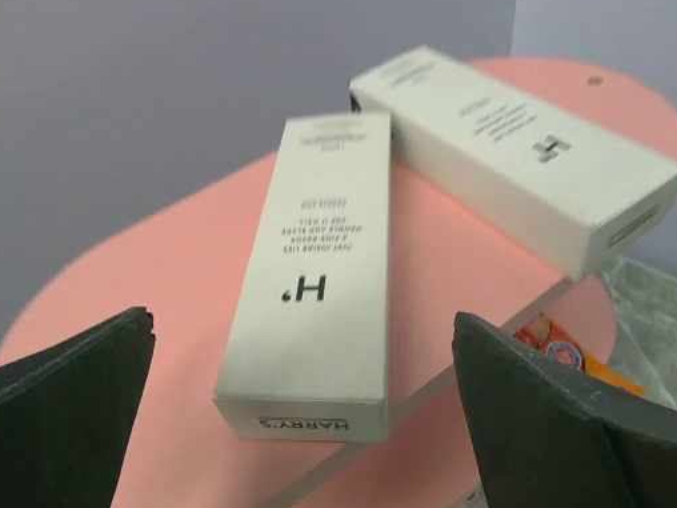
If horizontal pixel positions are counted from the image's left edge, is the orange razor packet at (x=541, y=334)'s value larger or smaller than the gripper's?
larger

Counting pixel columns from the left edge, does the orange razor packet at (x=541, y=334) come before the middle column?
no

